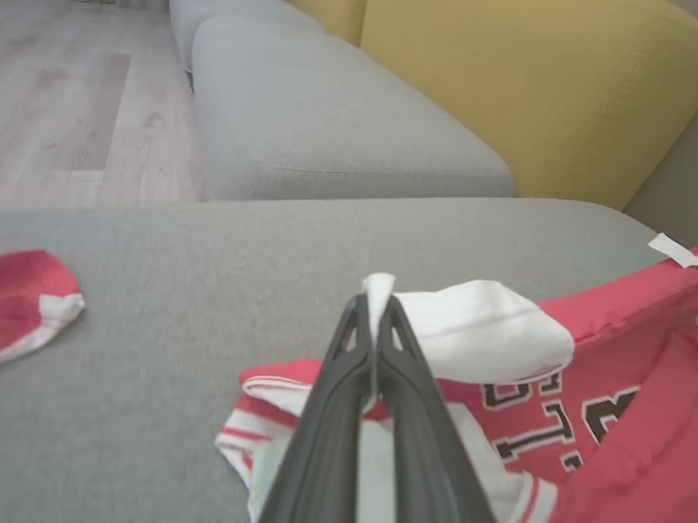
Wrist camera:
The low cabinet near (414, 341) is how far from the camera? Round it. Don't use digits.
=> Not in the image
